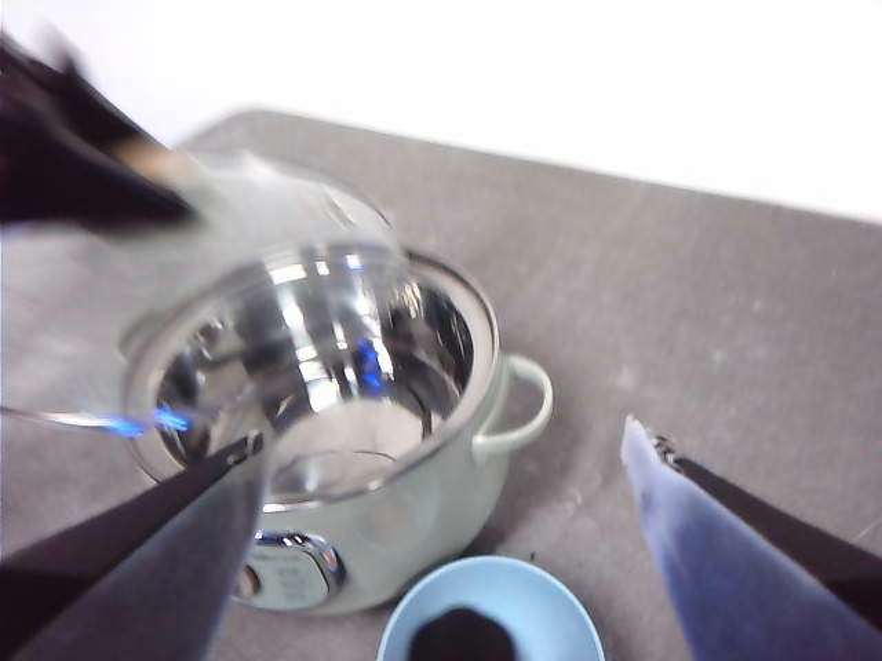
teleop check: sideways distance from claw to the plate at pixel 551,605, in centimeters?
Right: 5.9 centimeters.
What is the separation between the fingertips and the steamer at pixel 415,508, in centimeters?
22.6 centimeters.
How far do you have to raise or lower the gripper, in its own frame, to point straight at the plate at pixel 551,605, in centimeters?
Down: 21.0 centimeters.
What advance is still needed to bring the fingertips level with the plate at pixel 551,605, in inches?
6.5 inches.
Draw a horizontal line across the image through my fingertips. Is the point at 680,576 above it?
No.
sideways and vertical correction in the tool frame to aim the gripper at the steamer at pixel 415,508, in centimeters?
Left: 2.0 centimeters, then down: 14.6 centimeters.
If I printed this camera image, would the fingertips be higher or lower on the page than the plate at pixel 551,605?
Higher.
